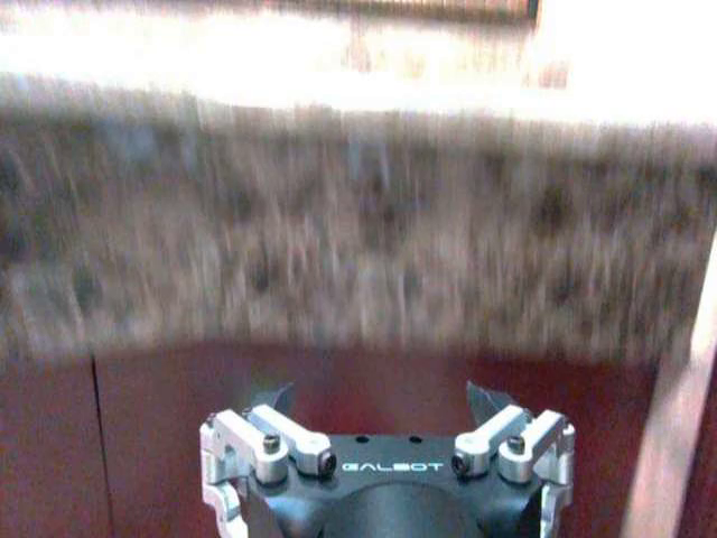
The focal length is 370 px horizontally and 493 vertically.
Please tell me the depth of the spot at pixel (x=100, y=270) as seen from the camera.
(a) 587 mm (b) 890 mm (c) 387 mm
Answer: (c)
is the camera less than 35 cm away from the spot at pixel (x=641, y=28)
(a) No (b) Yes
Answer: (a)
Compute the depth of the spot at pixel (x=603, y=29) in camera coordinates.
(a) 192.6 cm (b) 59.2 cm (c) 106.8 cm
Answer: (b)
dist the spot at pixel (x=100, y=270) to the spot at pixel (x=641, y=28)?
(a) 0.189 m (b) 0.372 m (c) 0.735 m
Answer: (c)
